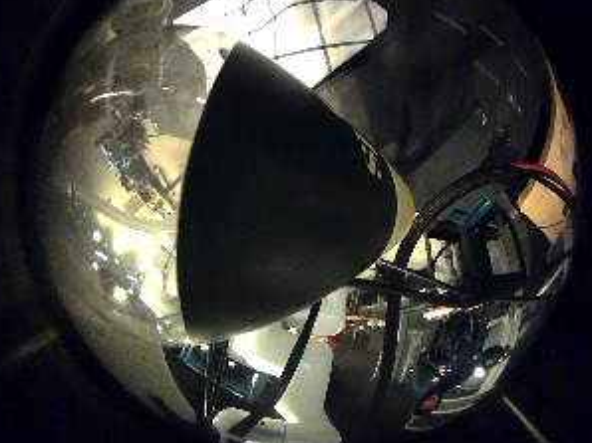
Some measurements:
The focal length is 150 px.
<question>Which sits in front relative to the camera, point (344, 104) or point (334, 80)?</question>
<answer>point (334, 80)</answer>
<question>Which sits in front relative to the camera, point (277, 58) or point (328, 80)?</question>
<answer>point (277, 58)</answer>
<question>Which sits in front relative to the camera, point (302, 54) or point (426, 118)?</question>
<answer>point (302, 54)</answer>
<question>i need the depth for point (432, 144)</question>
<answer>142 mm</answer>
